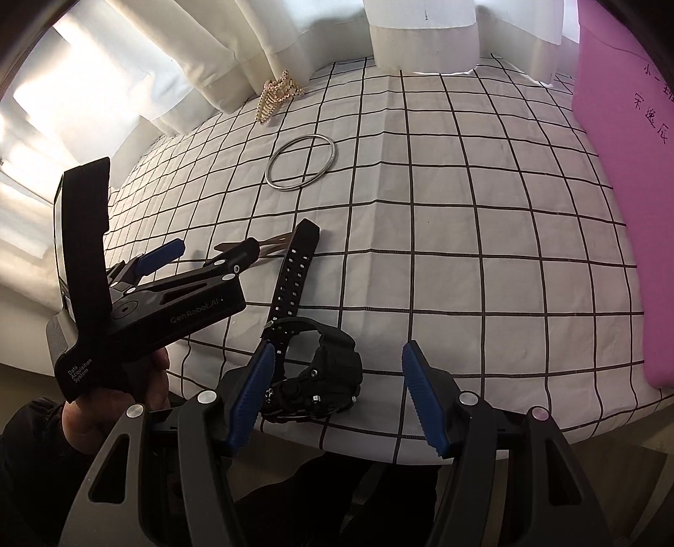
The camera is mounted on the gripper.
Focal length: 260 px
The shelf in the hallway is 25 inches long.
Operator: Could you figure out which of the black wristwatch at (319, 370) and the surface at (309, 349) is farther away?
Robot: The surface at (309, 349)
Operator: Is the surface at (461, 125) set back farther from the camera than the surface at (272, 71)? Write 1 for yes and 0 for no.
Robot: 0
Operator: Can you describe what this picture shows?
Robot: A table covered with a white grid-patterned cloth holds several small accessories, while a person's hand holds a black gripper with blue tips at the left and another gripper's jaws reach in from the bottom.
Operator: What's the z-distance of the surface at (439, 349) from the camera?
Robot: 0.137m
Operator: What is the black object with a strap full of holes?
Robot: It is a black wristwatch.
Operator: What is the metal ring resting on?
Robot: It is resting on the white cloth with black grid lines.
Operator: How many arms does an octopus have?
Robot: Eight arms
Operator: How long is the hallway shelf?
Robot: 25 inches
